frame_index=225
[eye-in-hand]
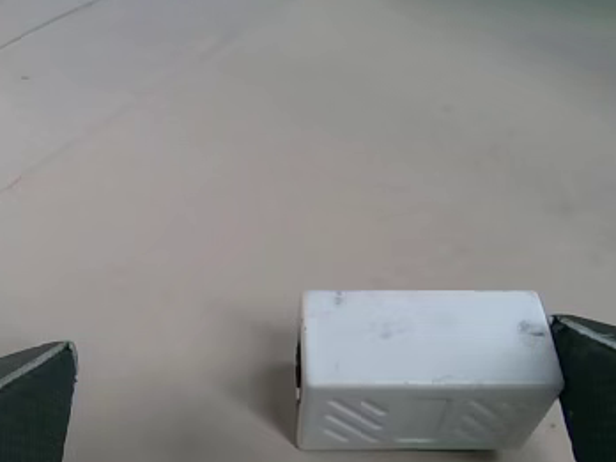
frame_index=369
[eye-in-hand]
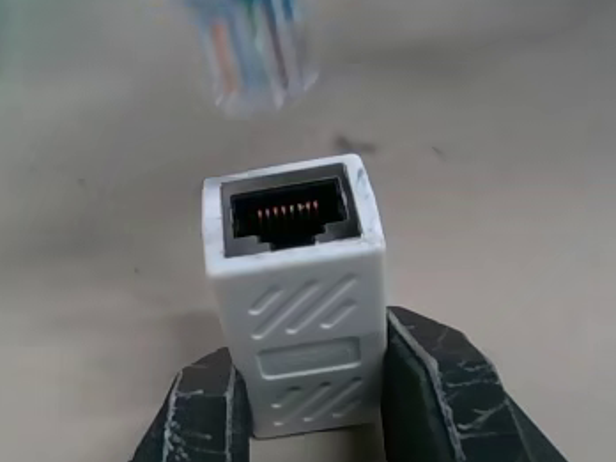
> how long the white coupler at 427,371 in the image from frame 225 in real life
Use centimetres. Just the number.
3.5
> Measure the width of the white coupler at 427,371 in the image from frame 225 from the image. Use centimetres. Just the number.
2.5
